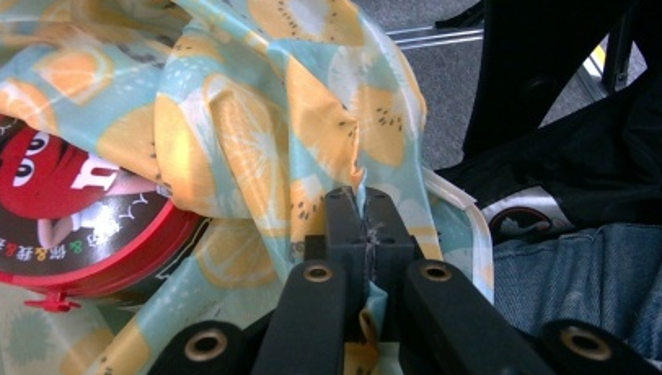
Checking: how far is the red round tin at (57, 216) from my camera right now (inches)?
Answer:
3.4 in
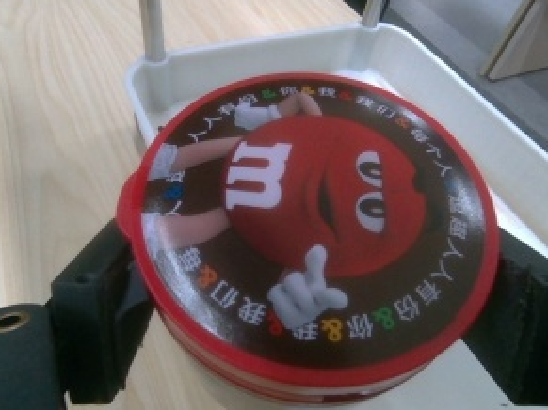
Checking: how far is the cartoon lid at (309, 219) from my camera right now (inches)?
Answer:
3.0 in
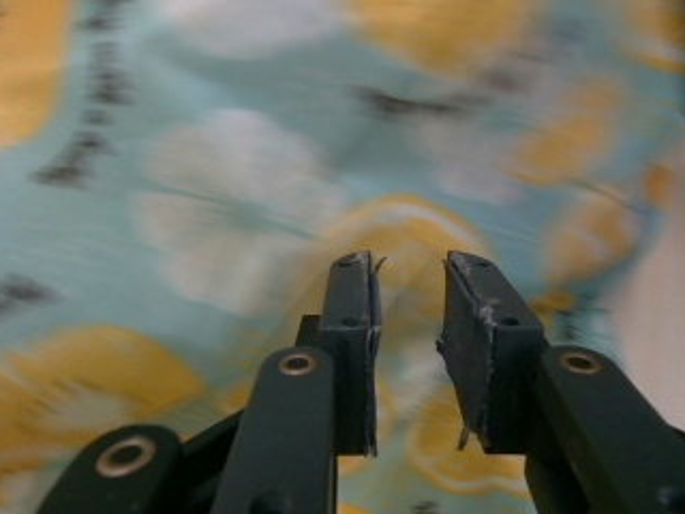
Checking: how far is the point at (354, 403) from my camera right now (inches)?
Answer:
3.1 in
